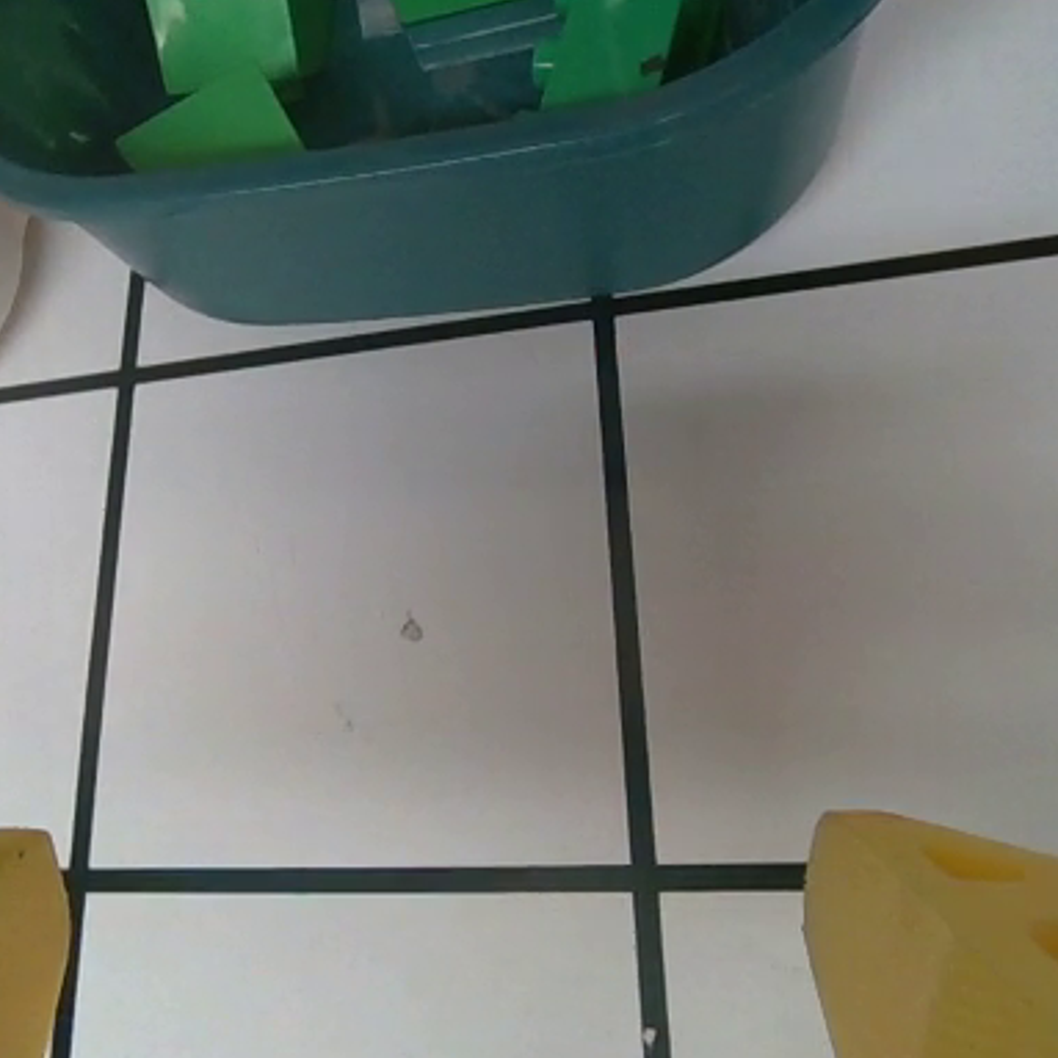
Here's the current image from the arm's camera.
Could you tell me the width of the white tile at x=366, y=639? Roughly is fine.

approx. 93 millimeters

